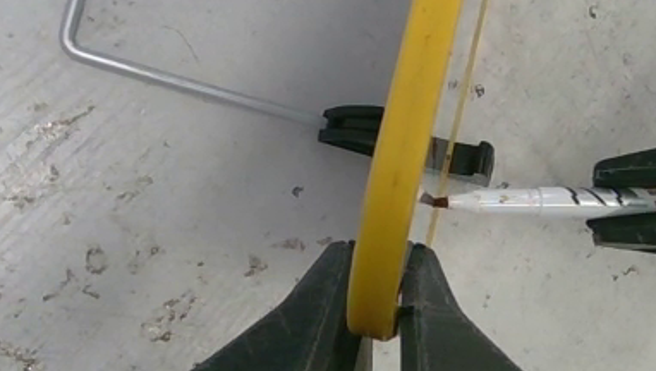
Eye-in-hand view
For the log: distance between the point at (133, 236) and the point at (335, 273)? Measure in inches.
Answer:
6.3 inches.
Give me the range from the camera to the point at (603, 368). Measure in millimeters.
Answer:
335 millimeters.
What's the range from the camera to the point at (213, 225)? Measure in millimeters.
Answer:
278 millimeters.
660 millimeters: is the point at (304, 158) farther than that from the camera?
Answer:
No.
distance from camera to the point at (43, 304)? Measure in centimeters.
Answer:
25.8 centimeters.
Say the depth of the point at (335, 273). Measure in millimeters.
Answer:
123 millimeters.
